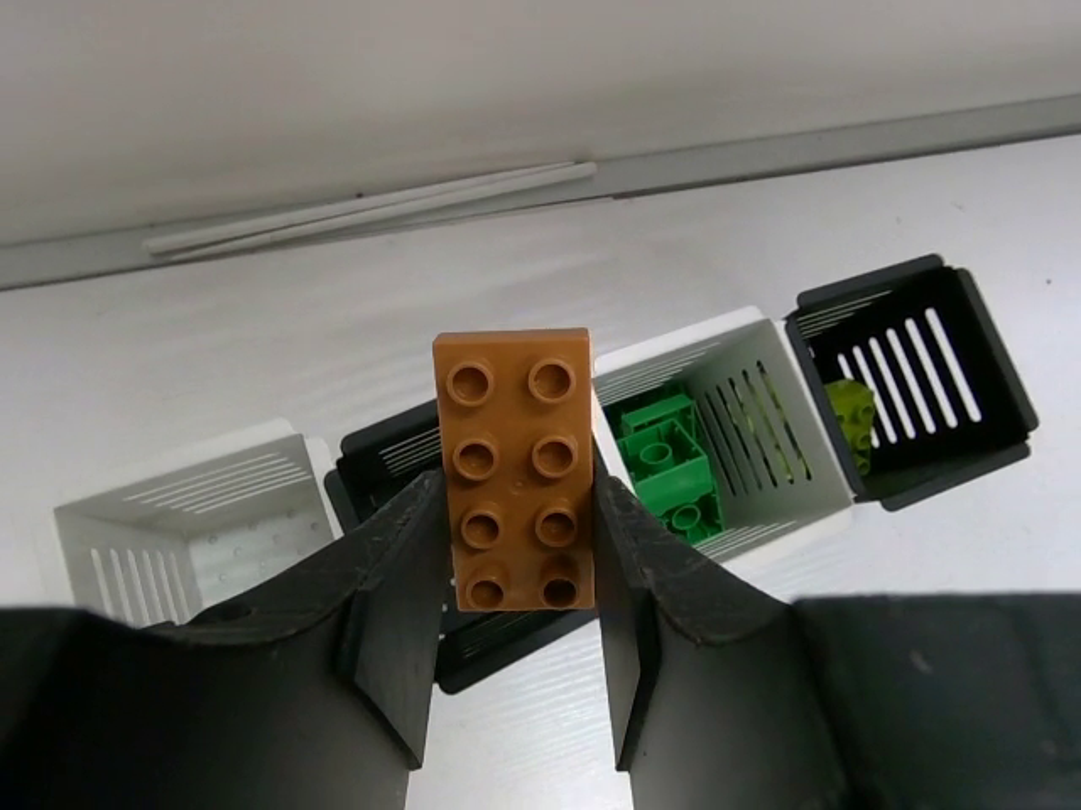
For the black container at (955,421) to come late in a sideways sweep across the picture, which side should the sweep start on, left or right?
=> left
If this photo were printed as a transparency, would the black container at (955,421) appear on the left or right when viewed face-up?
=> right
